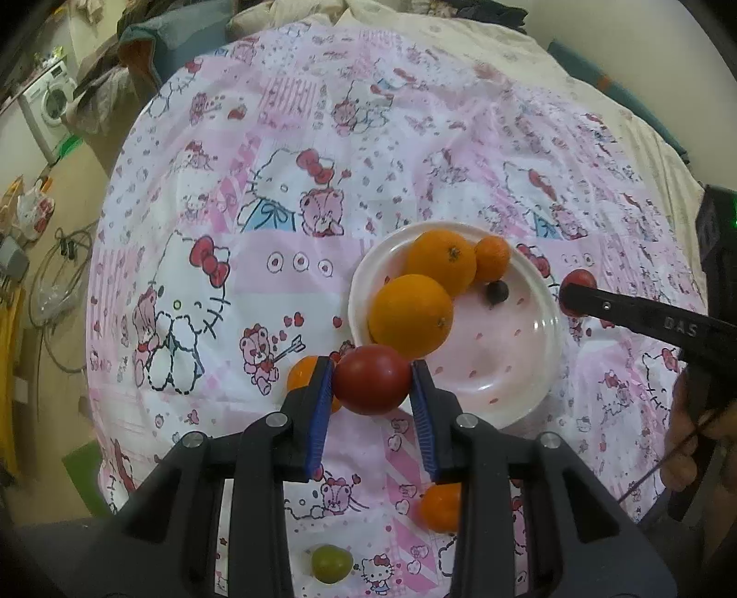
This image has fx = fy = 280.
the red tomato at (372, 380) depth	4 inches
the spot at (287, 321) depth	9 inches
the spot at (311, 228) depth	10 inches
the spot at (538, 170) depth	14 inches
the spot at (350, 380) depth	4 inches
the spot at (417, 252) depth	9 inches
